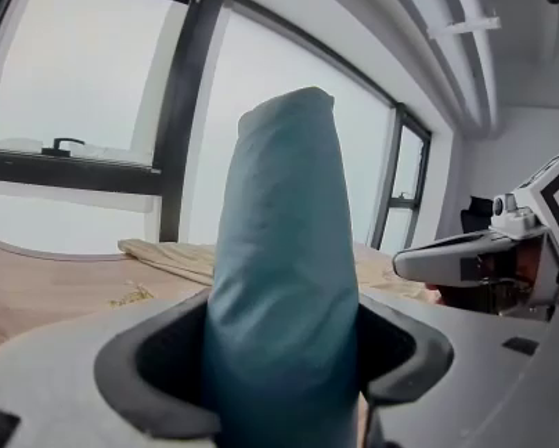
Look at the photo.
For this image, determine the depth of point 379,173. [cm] 172.3 centimeters
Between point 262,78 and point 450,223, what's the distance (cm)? 337.3 centimeters
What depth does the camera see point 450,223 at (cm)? 272.9 centimeters
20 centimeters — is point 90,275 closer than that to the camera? Nope
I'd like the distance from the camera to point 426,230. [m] 2.314 meters
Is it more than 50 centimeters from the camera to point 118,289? Nope
